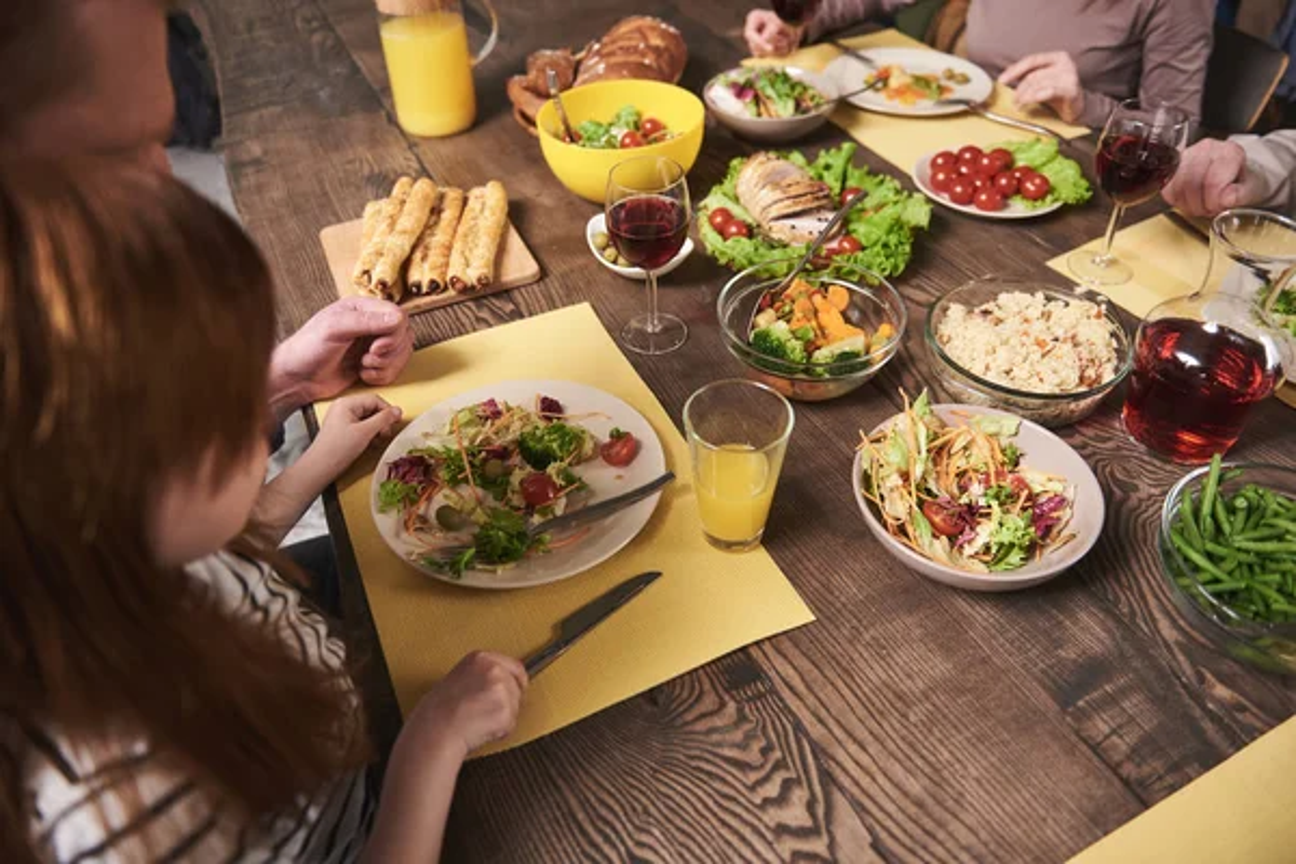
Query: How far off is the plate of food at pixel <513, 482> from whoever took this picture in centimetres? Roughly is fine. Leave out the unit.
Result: 101
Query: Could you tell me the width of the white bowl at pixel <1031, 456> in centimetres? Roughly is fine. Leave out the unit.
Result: 19
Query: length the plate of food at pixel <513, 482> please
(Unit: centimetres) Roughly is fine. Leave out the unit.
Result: 26
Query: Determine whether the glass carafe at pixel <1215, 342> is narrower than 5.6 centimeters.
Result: No
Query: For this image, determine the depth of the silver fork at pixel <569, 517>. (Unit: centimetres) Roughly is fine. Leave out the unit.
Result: 96
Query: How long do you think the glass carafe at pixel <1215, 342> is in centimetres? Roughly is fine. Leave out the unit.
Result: 23
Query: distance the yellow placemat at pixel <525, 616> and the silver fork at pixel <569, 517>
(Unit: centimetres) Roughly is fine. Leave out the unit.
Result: 9
